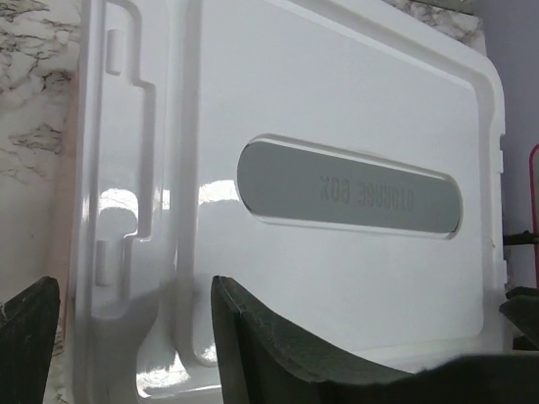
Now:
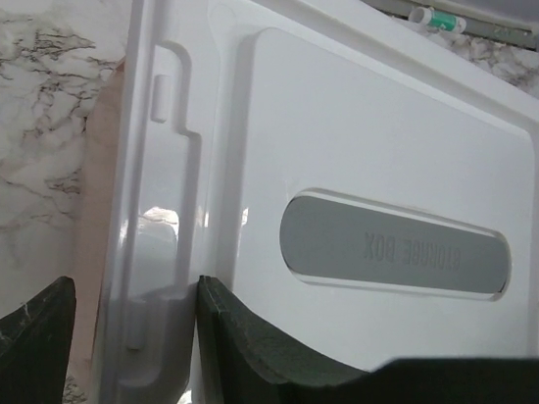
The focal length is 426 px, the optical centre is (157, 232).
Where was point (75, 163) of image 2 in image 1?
[37, 120]
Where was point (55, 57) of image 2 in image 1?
[10, 19]
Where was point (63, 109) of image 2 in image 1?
[21, 68]
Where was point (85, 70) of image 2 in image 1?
[41, 31]
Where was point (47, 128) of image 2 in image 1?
[7, 87]
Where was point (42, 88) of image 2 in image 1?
[0, 49]
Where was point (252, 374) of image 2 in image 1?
on the gripper
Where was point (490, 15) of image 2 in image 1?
out of view
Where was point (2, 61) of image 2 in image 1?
out of view
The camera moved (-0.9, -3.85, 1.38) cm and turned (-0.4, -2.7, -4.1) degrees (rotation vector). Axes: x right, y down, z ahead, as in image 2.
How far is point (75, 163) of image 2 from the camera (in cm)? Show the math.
Same point in image 1: (37, 120)
Lens distortion: small
With the camera's turn undone = (37, 120) rotated by (0.4, 2.7, 4.1) degrees = (66, 111)
Shift in y = 111 - 163 = -52 px
Pixels from centre = 111 - 232 = -121 px
Depth = (focal length × move down - pixels from centre × move ahead) / shift = (426 × (-3.85) - (-121) × 1.38) / (-52) = (-1640.1 - (-166.98)) / (-52) = -1473.12 / (-52) = 28.3 cm
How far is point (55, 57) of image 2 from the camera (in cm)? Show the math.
Same point in image 1: (10, 19)
Lens distortion: small
With the camera's turn undone = (10, 19) rotated by (0.4, 2.7, 4.1) degrees = (47, 9)
Shift in y = 9 - 57 = -48 px
Pixels from centre = 9 - 232 = -223 px
Depth = (focal length × move down - pixels from centre × move ahead) / shift = (426 × (-3.85) - (-223) × 1.38) / (-48) = (-1640.1 - (-307.74)) / (-48) = -1332.36 / (-48) = 27.8 cm
